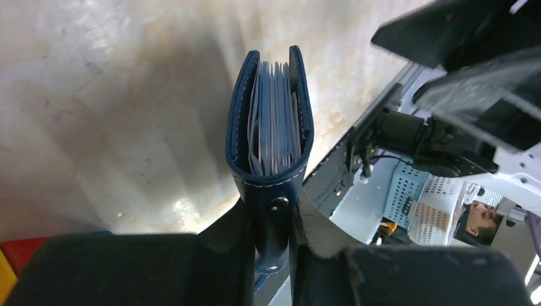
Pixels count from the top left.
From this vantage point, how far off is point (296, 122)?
99 mm
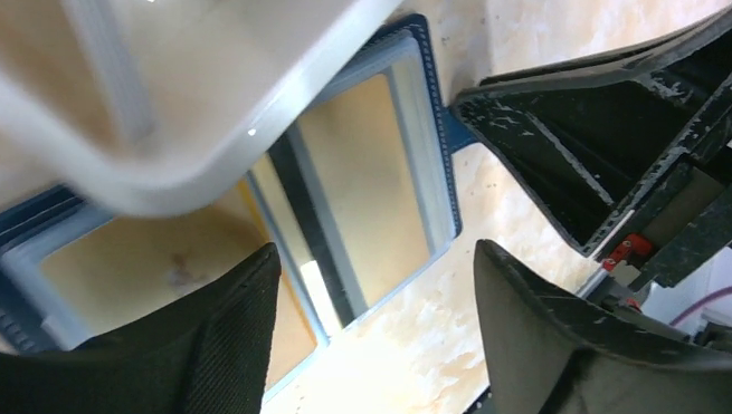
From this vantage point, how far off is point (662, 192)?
136 mm
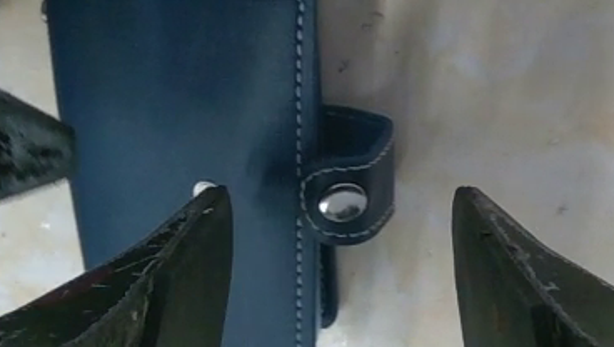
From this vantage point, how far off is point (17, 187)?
148 mm
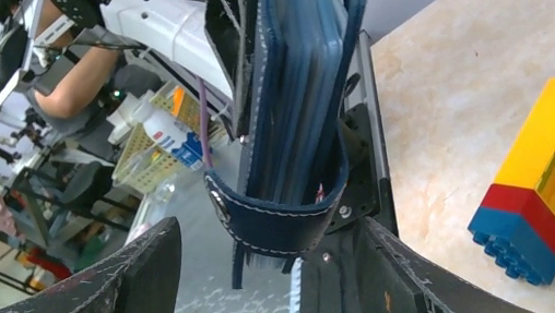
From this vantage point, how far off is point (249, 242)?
130 mm
